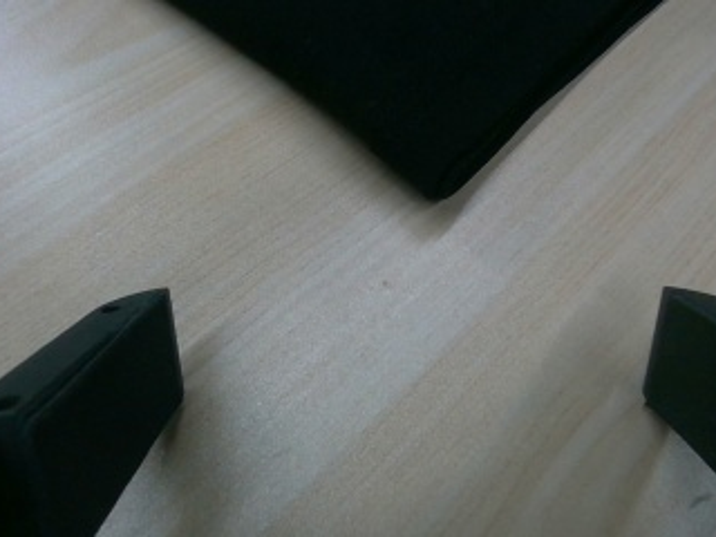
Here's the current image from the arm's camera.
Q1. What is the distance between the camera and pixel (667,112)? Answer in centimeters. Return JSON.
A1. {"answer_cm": 14}

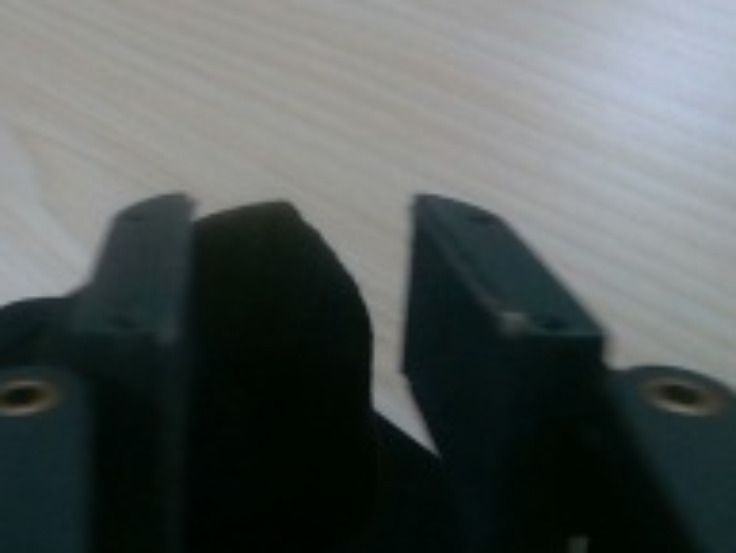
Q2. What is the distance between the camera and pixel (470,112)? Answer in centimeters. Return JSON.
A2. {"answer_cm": 25}

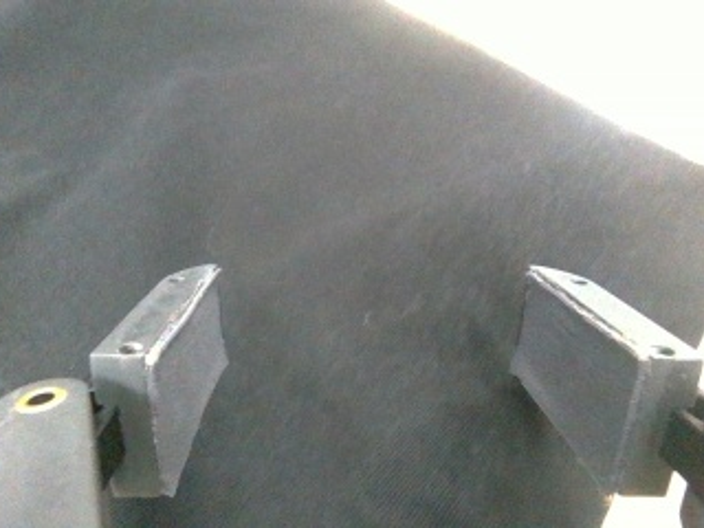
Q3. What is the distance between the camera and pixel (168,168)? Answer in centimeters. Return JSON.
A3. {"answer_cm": 16}

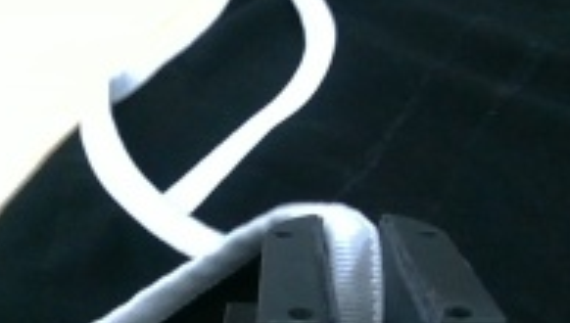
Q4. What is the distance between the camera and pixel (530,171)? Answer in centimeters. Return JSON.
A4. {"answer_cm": 19}

